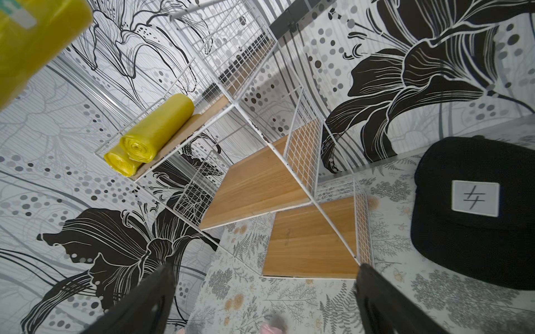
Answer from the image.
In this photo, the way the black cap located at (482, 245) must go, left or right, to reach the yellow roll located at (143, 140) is left.
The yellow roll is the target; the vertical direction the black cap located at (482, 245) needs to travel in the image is up.
